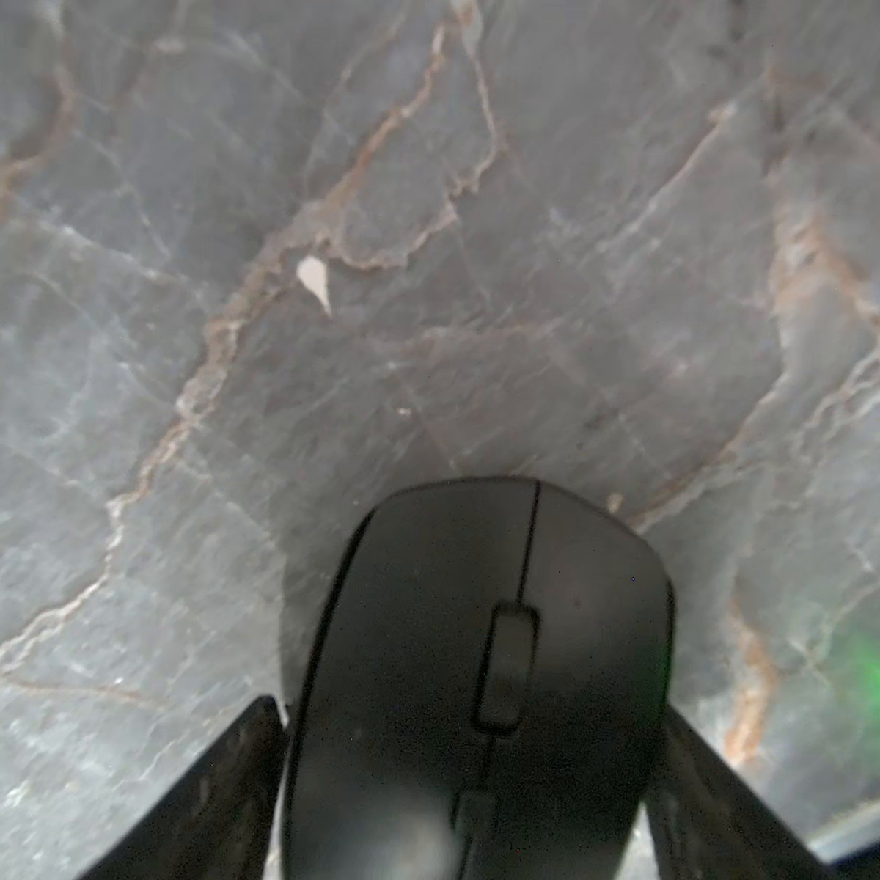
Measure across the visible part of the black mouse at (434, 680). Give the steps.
Physical span ≈ 5.7 cm
Endpoints: (307, 669), (666, 702)
Apparent span = √((666 − 307)² + (702 − 669)²) = 361 px
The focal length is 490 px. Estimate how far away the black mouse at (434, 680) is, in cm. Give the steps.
Distance = focal length × physical span ÷ apparent span = 490 × 5.7 ÷ 361 = 7.7 cm
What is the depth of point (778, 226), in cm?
7.4
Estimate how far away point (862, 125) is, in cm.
7.0
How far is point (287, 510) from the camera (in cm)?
8.8
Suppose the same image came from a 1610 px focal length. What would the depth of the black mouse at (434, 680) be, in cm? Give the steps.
Distance = focal length × physical span ÷ apparent span = 1610 × 5.7 ÷ 361 = 25.4 cm
